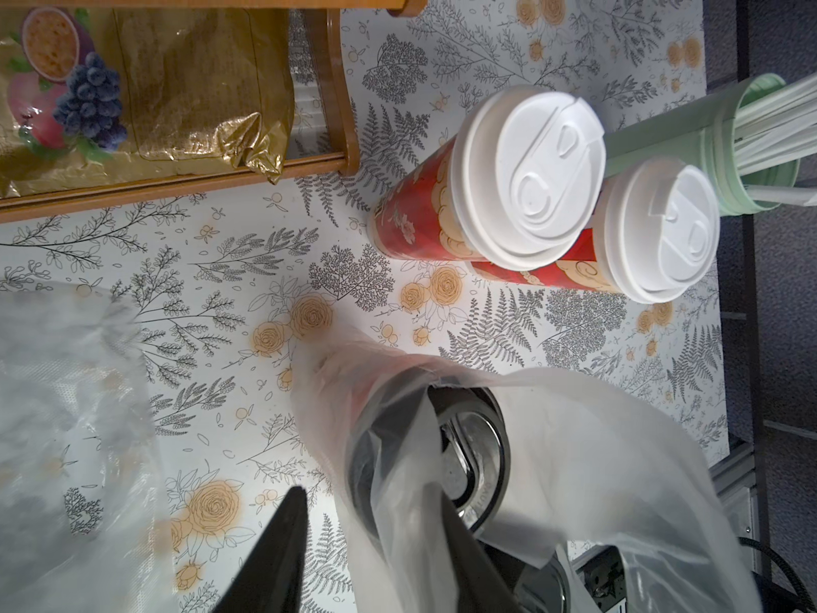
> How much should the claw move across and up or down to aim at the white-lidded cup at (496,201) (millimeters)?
Shift it 65 millimeters right and 55 millimeters up.
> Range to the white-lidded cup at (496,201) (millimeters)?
Maybe 164 millimeters.
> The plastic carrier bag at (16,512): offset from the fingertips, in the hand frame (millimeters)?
The plastic carrier bag at (16,512) is 248 millimeters left, 149 millimeters down and 96 millimeters forward.
